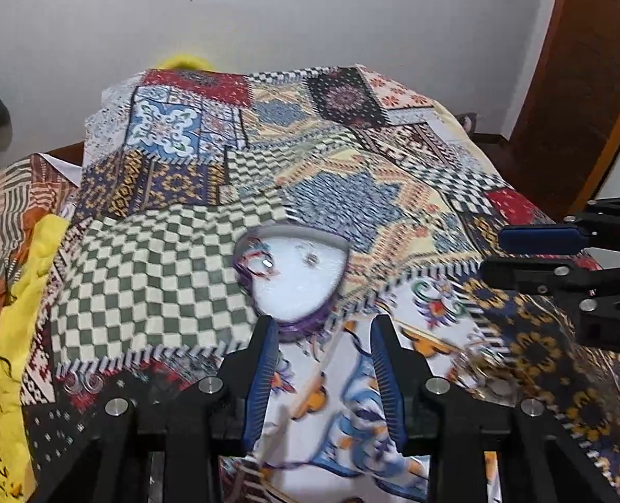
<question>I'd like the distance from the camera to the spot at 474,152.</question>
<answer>58.6 cm or so.</answer>
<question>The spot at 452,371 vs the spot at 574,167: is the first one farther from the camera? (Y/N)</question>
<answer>N</answer>
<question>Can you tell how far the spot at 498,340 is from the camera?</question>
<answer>Maybe 21.0 cm.</answer>
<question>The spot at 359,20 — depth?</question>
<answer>I'd estimate 117.4 cm.</answer>
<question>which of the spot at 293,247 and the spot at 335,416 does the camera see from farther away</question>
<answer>The farther one is the spot at 293,247.</answer>
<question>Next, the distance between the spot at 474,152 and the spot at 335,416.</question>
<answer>It's about 60.1 cm.</answer>
